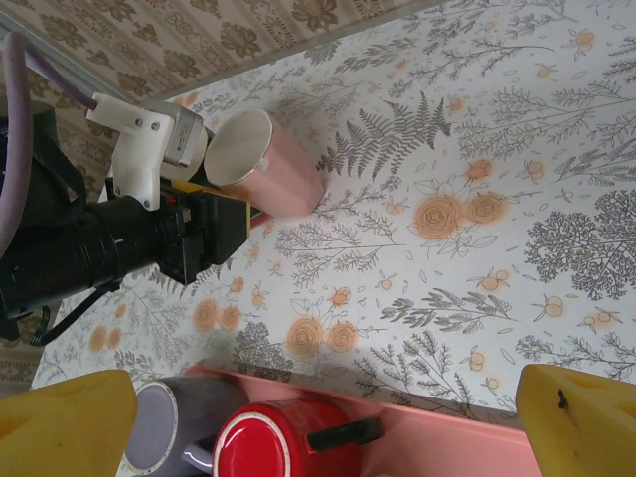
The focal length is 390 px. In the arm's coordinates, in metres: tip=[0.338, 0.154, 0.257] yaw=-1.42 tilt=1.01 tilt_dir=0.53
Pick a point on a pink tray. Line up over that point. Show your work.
Pink tray: pixel (424, 444)
Going straight down, the gripper lands at: (495, 413)
Gap right in the image: about -0.054 m
Gap up in the image: about -0.019 m
Image right, in the arm's axes = (cos(yaw), sin(yaw)) = (cos(-1.42), sin(-1.42)) = (0.150, -0.989)
Image up, in the arm's axes = (-sin(yaw), cos(yaw)) = (0.989, 0.150)
Move = gap right * image right + gap up * image up = -0.054 * (0.150, -0.989) + (-0.019) * (0.989, 0.150) = (-0.027, 0.051) m
New position = tip + move = (0.338, 0.154) + (-0.027, 0.051) = (0.311, 0.205) m
Distance to move = sqrt((-0.027)^2 + 0.051^2) = 0.058 m
Lined up before moving (within 0.02 m)? 0.058 >= 0.02, so no
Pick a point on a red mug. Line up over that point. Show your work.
Red mug: pixel (296, 437)
Going straight down, the gripper lands at: (495, 413)
Gap right in the image: about -0.116 m
Gap up in the image: about -0.013 m
Image right, in the arm's axes = (cos(yaw), sin(yaw)) = (cos(-1.42), sin(-1.42)) = (0.150, -0.989)
Image up, in the arm's axes = (-sin(yaw), cos(yaw)) = (0.989, 0.150)
Move = gap right * image right + gap up * image up = -0.116 * (0.150, -0.989) + (-0.013) * (0.989, 0.150) = (-0.030, 0.113) m
New position = tip + move = (0.338, 0.154) + (-0.030, 0.113) = (0.308, 0.267) m
Distance to move = sqrt((-0.030)^2 + 0.113^2) = 0.117 m
Lined up before moving (within 0.02 m)? 0.117 >= 0.02, so no
